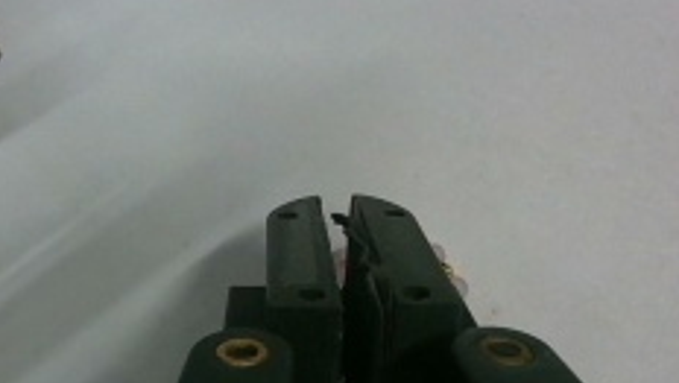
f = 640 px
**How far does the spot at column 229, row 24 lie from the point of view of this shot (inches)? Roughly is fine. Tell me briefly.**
Looks like 5 in.

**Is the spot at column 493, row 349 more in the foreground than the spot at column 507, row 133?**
Yep.

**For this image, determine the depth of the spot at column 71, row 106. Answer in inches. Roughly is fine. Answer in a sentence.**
I'd say 5 in.

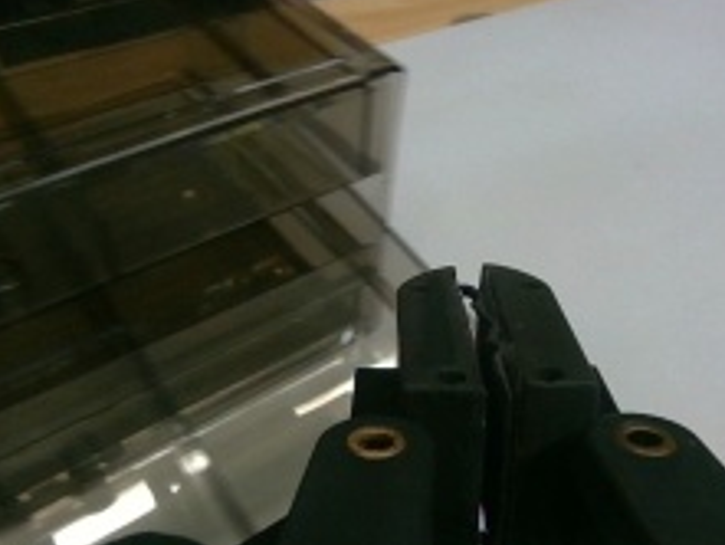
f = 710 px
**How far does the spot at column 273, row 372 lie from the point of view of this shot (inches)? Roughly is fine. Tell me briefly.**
Looks like 9 in.

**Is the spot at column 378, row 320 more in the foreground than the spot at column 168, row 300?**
Nope.

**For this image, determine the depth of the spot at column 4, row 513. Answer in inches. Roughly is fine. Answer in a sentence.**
I'd say 8 in.

